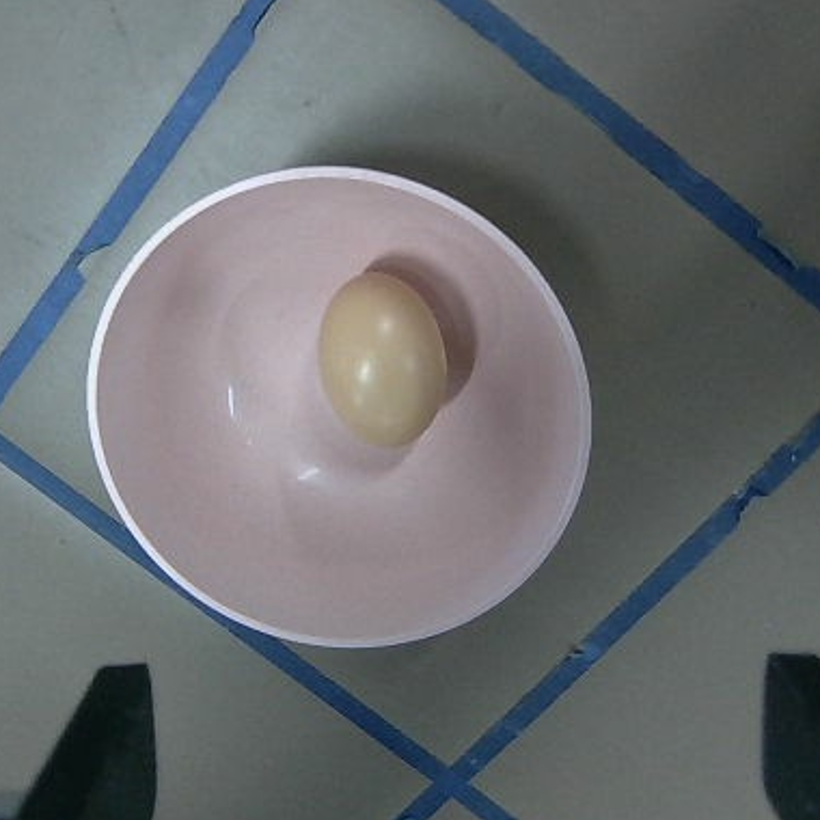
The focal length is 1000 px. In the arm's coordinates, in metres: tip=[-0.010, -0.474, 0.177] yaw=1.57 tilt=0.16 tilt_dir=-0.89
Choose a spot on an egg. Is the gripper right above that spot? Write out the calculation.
Egg: at (383, 365)
Where the gripper would land: (480, 380)
Gap right in the image ≈ -0.030 m
Gap up in the image ≈ 0.011 m
Image right, in the arm's axes = (cos(yaw), sin(yaw)) = (cos(1.57), sin(1.57)) = (0.001, 1.000)
Image up, in the arm's axes = (-sin(yaw), cos(yaw)) = (-1.000, 0.001)
Move = gap right * image right + gap up * image up = -0.030 * (0.001, 1.000) + 0.011 * (-1.000, 0.001) = (-0.011, -0.030) m
Goal = tip + move = (-0.010, -0.474) + (-0.011, -0.030) = (-0.021, -0.504) m
Distance to move = sqrt((-0.011)^2 + (-0.030)^2) = 0.032 m
Lined up (within 0.02 m)? 0.032 >= 0.02, so no
